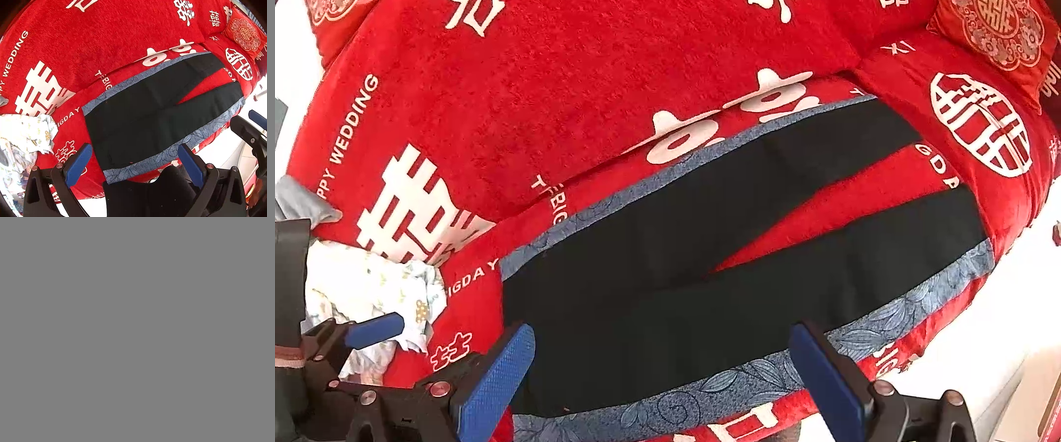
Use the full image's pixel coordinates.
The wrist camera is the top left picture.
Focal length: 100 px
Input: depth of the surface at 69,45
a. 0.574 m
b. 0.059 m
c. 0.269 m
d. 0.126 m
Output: c
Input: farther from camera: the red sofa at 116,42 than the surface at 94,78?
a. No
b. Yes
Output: a
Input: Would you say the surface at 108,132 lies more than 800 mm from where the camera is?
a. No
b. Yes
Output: a
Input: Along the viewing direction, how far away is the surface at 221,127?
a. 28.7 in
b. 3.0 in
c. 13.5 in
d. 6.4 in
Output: c
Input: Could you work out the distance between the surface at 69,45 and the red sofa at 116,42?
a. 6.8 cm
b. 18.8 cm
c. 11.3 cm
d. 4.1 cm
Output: b
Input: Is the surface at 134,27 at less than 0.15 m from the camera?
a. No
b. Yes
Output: a
